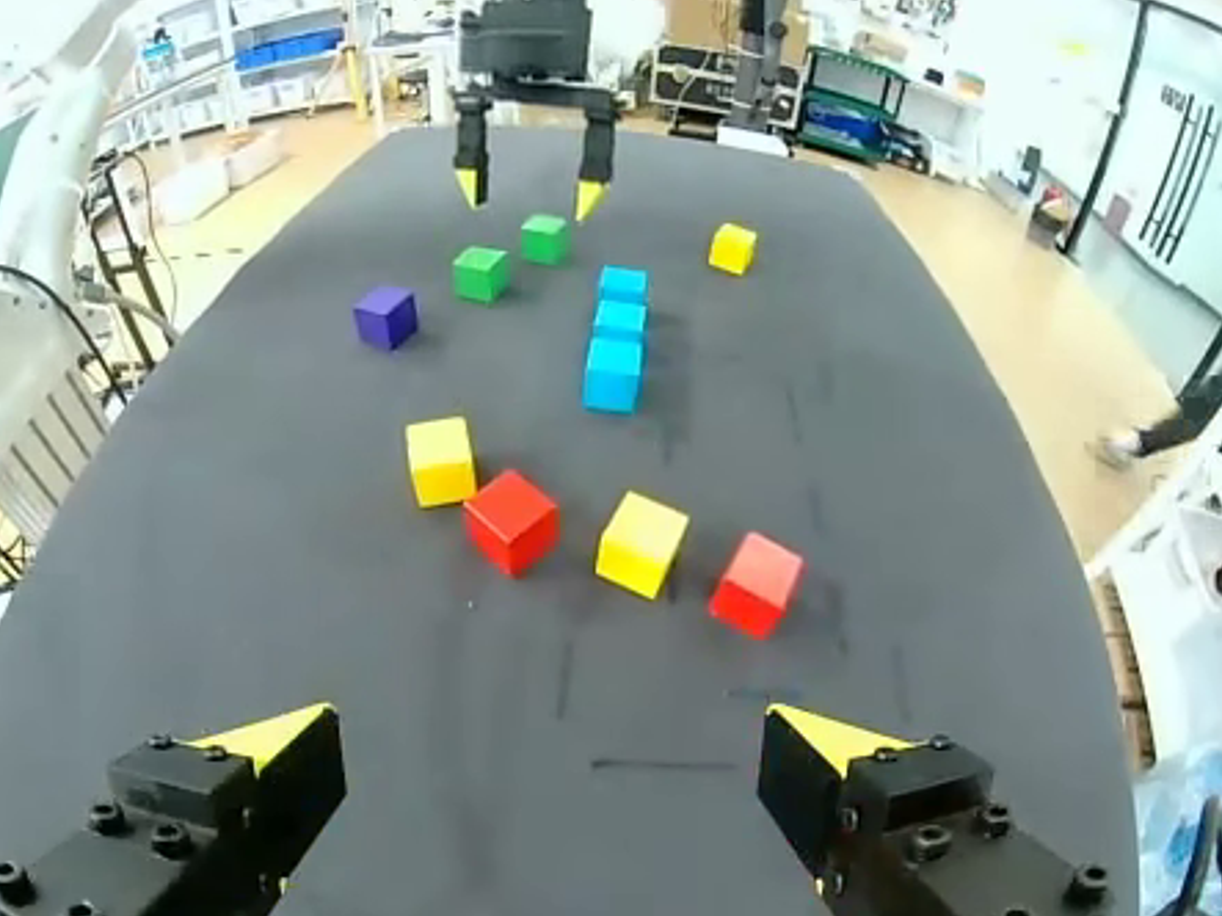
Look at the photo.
Input: To make 'the purple cube at <384, 315> is ___ the camera than the red cube at <754, 597>' false, which would you put in the blank, farther from or closer to?
Output: closer to
Input: If this image loads line by line from the top down, which of the purple cube at <384, 315> or the yellow cube at <644, 536> appears on screen first?
Output: the purple cube
Input: If a printed copy of the photo were rotated by 180 degrees once, where would the purple cube at <384, 315> be, right or left?
Output: right
Input: If this photo were converted to a disparity image with closer points shown lighter, which would be darker, the green plastic cube at <484, 269> or the red cube at <754, 597>?
Output: the green plastic cube
Input: Which way would a fan aimed from the red cube at <754, 597> at the green plastic cube at <484, 269> push the air, left or right as seen by the camera?
Output: left
Input: If I exchange the positions of the green plastic cube at <484, 269> and the red cube at <754, 597>, which way does the red cube at <754, 597> travel in this photo, right or left?
Output: left
